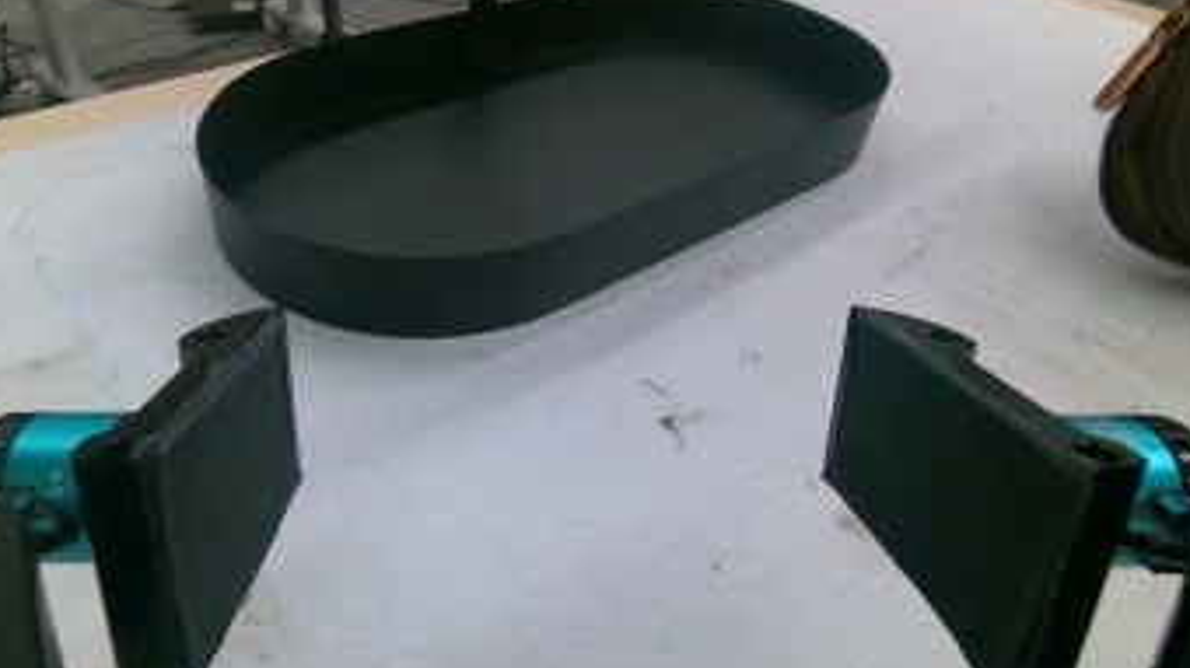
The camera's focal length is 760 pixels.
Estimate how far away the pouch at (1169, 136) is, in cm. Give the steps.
Actual size: about 8.2 cm
Opposite edges: (1169, 12), (1169, 260)
Size in pixels = 260 - 12 = 248 px
Depth = focal length * actual size / size in pixels = 760 * 8.2 / 248 = 25.1 cm
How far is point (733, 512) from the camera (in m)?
0.188
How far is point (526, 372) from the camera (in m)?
0.221
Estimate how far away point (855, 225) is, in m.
0.285
